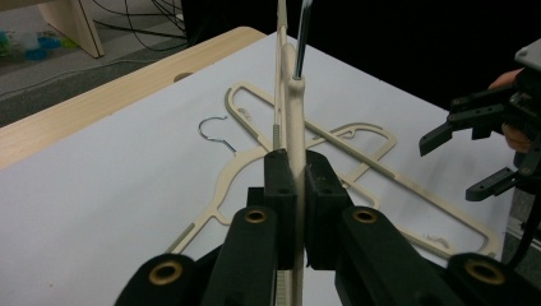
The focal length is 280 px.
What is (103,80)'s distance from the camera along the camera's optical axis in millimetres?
1380

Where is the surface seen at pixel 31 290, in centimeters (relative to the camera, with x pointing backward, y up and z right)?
(-24.0, -12.0, -20.9)

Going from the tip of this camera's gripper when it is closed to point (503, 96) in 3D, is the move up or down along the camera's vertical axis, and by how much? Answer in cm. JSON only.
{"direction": "up", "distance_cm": 6.5}

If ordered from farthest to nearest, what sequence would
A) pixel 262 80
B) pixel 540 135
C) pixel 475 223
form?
1. pixel 262 80
2. pixel 475 223
3. pixel 540 135

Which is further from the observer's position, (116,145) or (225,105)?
(225,105)

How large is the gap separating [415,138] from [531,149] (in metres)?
0.185

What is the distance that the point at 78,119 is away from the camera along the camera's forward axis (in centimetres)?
39.4

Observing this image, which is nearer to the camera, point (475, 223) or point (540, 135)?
point (540, 135)

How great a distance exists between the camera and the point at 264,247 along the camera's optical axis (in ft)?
0.197

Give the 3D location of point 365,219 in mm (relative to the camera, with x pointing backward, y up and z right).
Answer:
(-70, -17, 24)

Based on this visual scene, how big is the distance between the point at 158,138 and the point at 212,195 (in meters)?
0.116

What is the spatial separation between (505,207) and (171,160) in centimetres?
44.2

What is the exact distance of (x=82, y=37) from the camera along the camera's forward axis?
4.759 feet

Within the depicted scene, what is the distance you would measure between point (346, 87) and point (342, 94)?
0.026 meters

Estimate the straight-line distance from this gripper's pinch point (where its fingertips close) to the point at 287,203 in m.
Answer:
0.037

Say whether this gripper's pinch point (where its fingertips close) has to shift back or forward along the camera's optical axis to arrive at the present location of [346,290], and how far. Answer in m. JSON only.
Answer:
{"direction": "back", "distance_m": 0.044}

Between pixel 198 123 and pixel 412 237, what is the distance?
311 mm

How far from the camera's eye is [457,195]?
367mm

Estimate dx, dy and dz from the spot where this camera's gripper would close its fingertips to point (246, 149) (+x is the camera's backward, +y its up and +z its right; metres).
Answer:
(-0.261, 0.012, -0.042)

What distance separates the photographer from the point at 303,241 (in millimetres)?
88

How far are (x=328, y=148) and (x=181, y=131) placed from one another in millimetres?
206

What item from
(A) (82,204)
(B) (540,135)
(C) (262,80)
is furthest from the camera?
(C) (262,80)

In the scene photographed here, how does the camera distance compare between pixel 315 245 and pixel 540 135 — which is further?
pixel 540 135

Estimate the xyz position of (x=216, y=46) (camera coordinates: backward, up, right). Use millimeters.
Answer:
(-568, 219, -112)

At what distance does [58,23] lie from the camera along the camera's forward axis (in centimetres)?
154.1

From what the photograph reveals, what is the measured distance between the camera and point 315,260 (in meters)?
0.080

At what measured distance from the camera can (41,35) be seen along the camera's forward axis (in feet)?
5.038
